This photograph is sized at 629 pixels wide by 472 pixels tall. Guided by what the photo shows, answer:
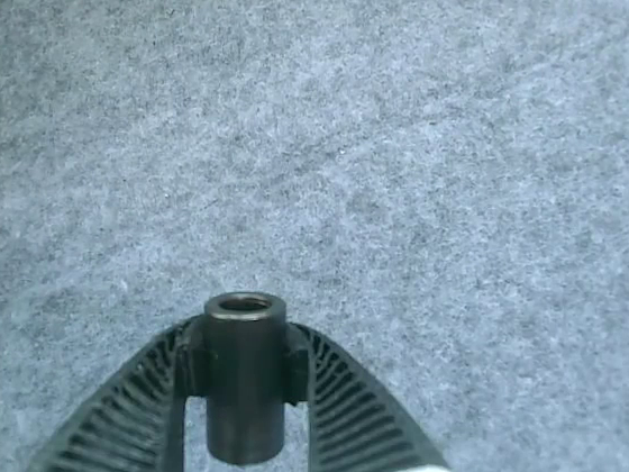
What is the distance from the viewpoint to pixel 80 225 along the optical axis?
0.631 feet

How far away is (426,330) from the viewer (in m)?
0.158

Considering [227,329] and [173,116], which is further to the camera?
[173,116]

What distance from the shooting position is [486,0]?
19.5 cm

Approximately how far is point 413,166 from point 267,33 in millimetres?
85

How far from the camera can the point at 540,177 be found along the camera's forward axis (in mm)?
168

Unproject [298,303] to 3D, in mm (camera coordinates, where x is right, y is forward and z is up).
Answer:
(-5, 167, -23)

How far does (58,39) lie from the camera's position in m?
0.228

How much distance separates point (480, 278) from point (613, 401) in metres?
0.049

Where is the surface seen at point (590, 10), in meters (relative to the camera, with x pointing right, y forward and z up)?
(0.100, 0.187, 0.082)

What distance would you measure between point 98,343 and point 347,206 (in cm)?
9.9

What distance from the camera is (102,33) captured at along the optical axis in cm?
22.4

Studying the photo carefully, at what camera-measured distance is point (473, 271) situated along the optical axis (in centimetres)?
16.1

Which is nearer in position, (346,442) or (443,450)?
(346,442)

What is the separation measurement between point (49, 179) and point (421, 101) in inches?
5.81

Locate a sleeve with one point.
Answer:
(242, 396)

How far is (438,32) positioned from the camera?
19.4cm

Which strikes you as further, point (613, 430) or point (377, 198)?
point (377, 198)
